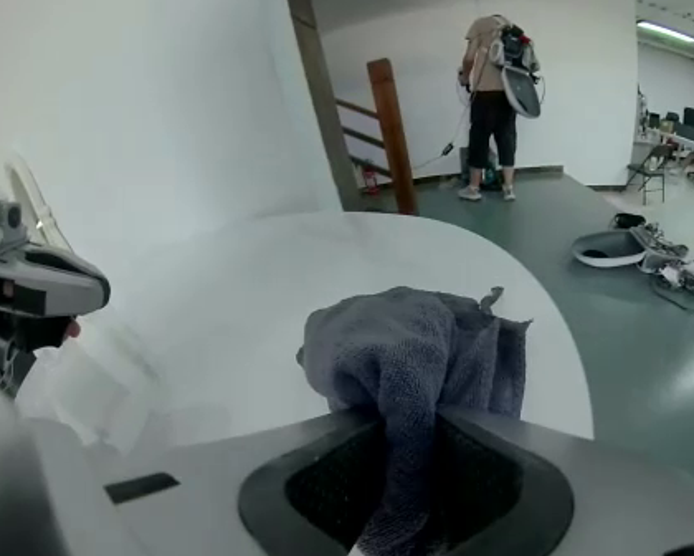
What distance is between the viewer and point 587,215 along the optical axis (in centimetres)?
141.7

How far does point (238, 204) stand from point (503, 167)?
237.7 cm

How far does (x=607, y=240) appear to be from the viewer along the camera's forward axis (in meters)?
1.019

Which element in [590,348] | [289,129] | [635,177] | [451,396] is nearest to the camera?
[451,396]

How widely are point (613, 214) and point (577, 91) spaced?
1646mm

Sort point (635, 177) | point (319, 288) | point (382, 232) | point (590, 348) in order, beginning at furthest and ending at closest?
point (635, 177) > point (590, 348) > point (382, 232) > point (319, 288)

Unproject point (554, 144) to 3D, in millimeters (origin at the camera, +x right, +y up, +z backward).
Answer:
(2328, 1647, -2079)

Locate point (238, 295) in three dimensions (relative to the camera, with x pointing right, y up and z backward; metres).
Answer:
(-0.123, -0.019, -0.286)

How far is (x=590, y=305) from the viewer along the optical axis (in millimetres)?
891

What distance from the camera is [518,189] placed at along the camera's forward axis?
210.3 centimetres

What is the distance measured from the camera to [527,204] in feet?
6.006

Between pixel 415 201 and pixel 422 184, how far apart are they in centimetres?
120.8

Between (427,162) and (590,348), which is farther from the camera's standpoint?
(427,162)

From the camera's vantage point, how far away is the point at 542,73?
5.600 feet

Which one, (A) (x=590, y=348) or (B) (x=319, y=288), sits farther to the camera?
(A) (x=590, y=348)

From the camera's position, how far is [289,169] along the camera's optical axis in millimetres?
475

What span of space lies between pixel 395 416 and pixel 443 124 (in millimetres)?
3185

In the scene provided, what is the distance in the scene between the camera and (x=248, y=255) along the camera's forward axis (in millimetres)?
375

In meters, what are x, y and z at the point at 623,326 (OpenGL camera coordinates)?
(1.306, -0.237, -0.718)

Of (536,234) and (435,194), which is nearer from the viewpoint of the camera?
(536,234)

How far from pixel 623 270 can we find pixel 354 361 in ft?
5.982

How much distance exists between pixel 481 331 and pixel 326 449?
8.8 centimetres

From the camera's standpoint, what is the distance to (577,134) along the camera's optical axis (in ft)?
6.206
